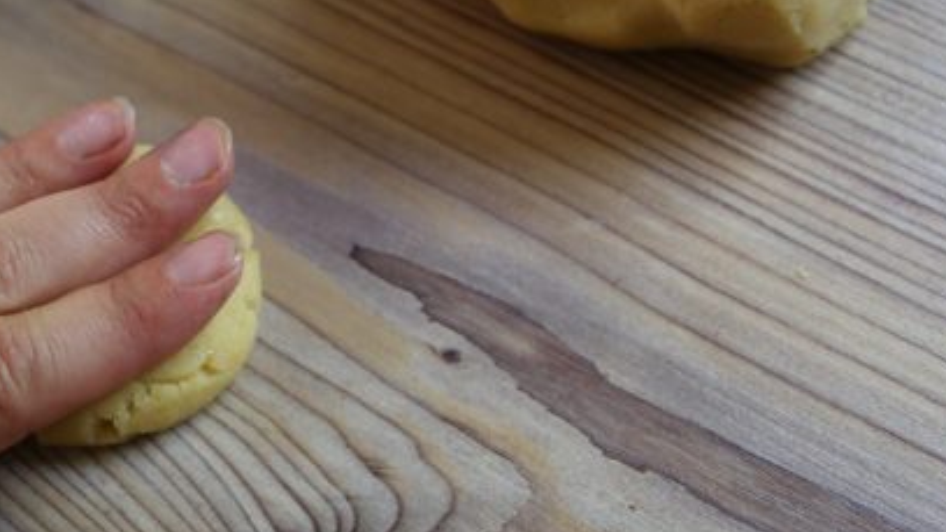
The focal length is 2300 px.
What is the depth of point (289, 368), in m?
0.367
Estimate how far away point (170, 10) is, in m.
0.407
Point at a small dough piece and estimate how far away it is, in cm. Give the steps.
Position in the image: (184, 365)
Edge pixels: (105, 447), (259, 252)
Size in pixels = √((259 - 105)² + (447 - 252)²) = 248 px
Real size ≈ 3.8 cm
Distance = focal length · real size / size in pixels = 2300 · 3.8 / 248 = 35.2 cm
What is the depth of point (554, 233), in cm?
37.7
